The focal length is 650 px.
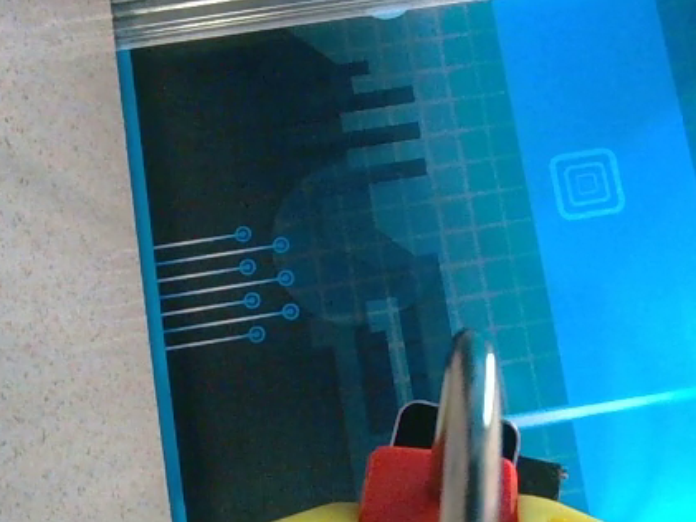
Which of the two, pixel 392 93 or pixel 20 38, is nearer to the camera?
pixel 20 38

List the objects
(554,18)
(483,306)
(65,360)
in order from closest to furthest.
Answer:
(65,360) < (483,306) < (554,18)

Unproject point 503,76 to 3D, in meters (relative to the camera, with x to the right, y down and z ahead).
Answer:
(0.177, -0.209, 0.730)

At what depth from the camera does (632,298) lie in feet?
2.20

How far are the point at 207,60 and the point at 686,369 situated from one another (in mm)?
632

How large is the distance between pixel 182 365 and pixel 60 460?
0.26 m

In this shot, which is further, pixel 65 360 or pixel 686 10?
pixel 686 10

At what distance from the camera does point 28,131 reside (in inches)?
19.07

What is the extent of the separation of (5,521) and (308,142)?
0.48 m

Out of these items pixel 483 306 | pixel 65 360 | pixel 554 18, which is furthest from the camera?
pixel 554 18

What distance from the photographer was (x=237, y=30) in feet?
2.49

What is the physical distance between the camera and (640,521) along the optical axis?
2.065 feet

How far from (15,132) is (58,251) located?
86 mm

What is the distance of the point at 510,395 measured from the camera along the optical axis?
2.184ft

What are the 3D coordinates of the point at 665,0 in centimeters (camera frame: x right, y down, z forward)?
(36.8, -30.3, 72.5)

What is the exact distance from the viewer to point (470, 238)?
2.296 ft

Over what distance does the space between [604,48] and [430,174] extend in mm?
250

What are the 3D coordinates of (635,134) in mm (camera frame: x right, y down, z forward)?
(324, -143, 702)

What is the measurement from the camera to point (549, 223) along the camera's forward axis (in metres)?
0.69

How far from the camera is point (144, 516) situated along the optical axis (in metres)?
0.55

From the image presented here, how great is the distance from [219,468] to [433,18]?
550 millimetres

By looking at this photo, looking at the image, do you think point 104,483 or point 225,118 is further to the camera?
point 225,118

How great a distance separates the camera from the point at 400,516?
77mm
